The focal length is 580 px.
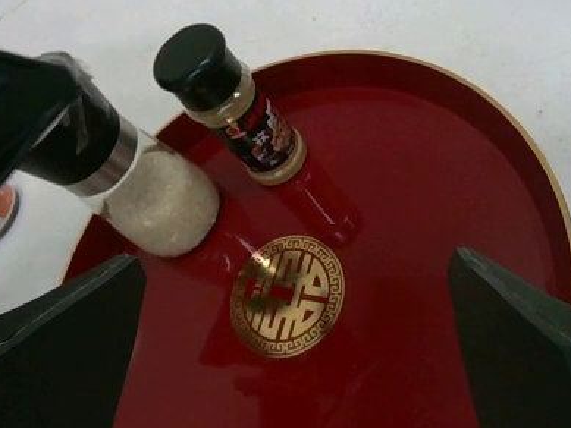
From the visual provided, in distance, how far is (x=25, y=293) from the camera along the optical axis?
1.391 feet

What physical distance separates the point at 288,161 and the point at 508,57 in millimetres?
143

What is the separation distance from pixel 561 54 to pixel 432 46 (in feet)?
0.257

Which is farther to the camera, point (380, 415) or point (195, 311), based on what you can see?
point (195, 311)

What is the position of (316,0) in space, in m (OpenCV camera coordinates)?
(0.023, -0.160, 0.425)

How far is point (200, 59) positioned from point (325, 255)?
12.5 cm

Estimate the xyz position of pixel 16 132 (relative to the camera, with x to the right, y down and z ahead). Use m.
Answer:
(-0.099, -0.030, 0.217)

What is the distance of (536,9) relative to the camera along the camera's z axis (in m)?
0.334

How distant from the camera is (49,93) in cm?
23.0

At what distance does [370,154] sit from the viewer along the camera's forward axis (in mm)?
338

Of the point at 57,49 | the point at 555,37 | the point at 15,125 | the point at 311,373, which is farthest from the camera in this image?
the point at 57,49

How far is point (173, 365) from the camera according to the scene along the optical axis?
33.6 centimetres

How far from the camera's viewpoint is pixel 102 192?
12.05 inches

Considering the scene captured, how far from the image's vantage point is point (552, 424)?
3.27 inches

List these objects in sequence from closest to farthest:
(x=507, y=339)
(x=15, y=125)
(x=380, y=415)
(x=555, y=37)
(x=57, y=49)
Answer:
(x=507, y=339) < (x=15, y=125) < (x=380, y=415) < (x=555, y=37) < (x=57, y=49)

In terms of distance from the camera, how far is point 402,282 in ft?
0.967

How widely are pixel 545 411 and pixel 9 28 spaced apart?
2.224ft

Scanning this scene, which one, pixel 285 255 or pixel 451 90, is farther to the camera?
pixel 285 255

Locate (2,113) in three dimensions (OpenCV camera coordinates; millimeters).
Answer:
(-103, -37, 213)

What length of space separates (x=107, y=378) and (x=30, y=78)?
0.144 metres

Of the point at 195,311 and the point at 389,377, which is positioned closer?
the point at 389,377

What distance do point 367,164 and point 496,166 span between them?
2.91 inches

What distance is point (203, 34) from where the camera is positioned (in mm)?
285
